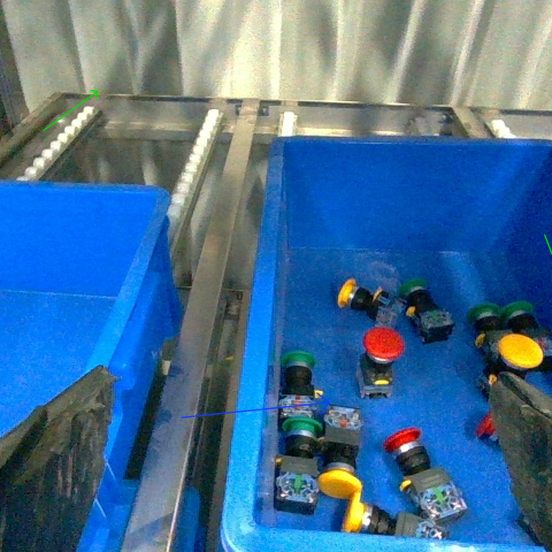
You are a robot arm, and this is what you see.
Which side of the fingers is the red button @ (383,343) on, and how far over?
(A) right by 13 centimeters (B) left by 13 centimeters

(A)

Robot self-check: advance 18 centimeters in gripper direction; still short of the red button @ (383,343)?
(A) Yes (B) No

(A)

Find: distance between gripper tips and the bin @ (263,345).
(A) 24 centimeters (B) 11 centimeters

(A)

